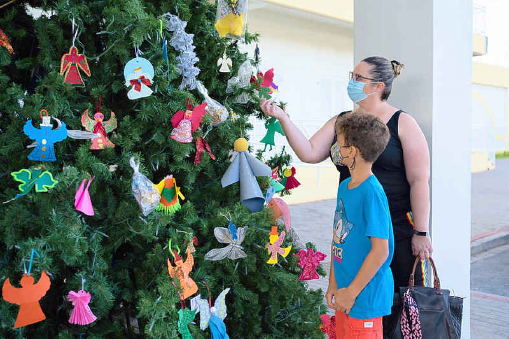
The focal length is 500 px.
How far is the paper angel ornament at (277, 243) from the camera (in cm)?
242.6
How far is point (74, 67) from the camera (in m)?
2.039
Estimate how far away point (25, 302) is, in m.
1.829
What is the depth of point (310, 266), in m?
2.674
